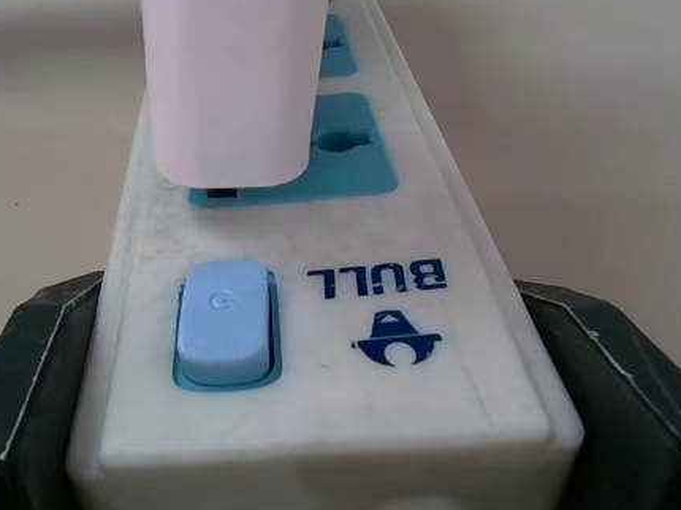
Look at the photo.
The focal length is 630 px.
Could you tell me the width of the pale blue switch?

Looks like 0.011 meters.

